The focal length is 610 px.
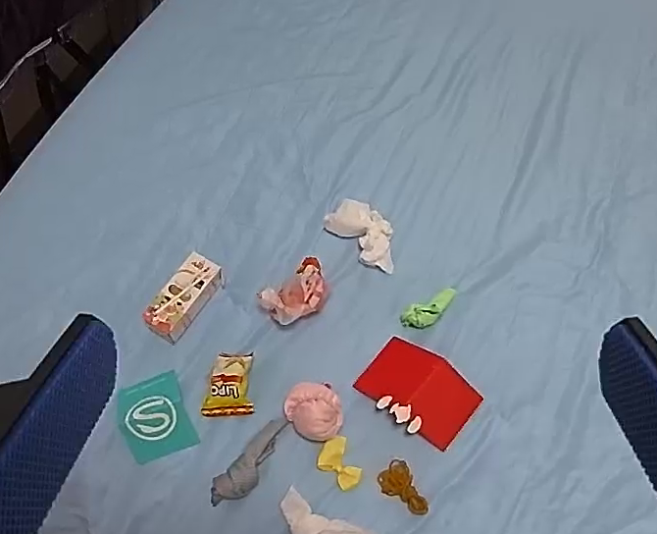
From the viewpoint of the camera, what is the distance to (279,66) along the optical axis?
3.329 feet

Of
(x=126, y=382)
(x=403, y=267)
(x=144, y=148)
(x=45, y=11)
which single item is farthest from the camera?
(x=45, y=11)

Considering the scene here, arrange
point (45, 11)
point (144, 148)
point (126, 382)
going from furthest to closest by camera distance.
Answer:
1. point (45, 11)
2. point (144, 148)
3. point (126, 382)

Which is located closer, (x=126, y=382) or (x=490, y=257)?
(x=126, y=382)

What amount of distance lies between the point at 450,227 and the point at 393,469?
0.35m

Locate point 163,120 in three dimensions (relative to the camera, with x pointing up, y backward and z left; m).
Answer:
(0.238, -0.962, 0.279)

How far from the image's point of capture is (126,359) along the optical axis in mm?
769

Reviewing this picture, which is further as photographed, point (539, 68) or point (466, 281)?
point (539, 68)

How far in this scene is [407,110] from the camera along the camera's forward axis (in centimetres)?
96.0

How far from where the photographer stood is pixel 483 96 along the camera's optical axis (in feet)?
3.18

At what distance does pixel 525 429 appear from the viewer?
71.5cm

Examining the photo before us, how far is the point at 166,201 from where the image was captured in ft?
2.90

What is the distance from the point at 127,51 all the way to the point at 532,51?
0.77 meters

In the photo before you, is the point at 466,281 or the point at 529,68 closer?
the point at 466,281

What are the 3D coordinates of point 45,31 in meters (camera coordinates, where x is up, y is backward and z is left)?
(0.445, -1.045, 0.576)

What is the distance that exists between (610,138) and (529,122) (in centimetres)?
14.8

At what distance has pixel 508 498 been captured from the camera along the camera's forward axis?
678 millimetres

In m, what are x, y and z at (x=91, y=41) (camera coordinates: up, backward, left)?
(0.561, -1.401, 0.626)

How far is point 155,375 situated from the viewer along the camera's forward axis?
29.91 inches

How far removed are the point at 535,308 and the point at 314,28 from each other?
2.137 feet

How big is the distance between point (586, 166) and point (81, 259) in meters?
0.80

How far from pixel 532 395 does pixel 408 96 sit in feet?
1.73

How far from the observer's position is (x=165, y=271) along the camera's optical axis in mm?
831
